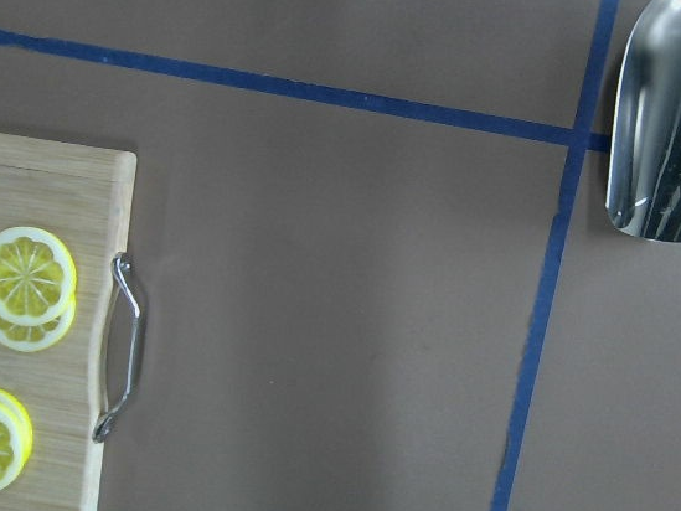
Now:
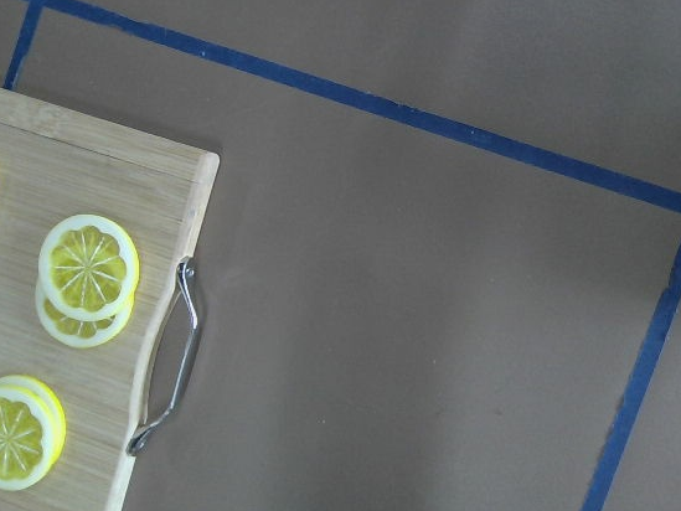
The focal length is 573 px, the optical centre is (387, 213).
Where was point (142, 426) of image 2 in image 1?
[104, 414]
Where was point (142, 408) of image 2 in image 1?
[101, 398]
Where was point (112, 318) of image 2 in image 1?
[57, 319]
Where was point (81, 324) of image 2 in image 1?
[29, 329]
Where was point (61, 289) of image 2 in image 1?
[5, 300]
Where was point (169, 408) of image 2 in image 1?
[126, 393]
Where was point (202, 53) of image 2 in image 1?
[104, 60]
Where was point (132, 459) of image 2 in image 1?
[99, 445]
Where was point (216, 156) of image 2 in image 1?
[132, 155]
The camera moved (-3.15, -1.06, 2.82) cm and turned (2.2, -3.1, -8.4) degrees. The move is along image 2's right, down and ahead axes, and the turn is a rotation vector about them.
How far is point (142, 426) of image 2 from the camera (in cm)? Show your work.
Same point in image 1: (104, 414)
Lens distortion: small
Without the rotation = (104, 414) rotated by (-2.2, 3.1, 8.4) degrees = (111, 392)
Parallax in y = 392 - 426 = -34 px
Pixels from centre = 392 - 213 = 179 px
Depth = (focal length * move down - pixels from centre * move ahead) / parallax = (573 * (-1.06) - 179 * 2.82) / (-34) = (-607.38 - 504.78) / (-34) = -1112.16 / (-34) = 32.7 cm
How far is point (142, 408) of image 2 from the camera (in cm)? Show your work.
Same point in image 1: (101, 398)
Lens distortion: small
Without the rotation = (101, 398) rotated by (-2.2, 3.1, 8.4) degrees = (111, 376)
Parallax in y = 376 - 408 = -32 px
Pixels from centre = 376 - 213 = 163 px
Depth = (focal length * move down - pixels from centre * move ahead) / parallax = (573 * (-1.06) - 163 * 2.82) / (-32) = (-607.38 - 459.66) / (-32) = -1067.04 / (-32) = 33.3 cm
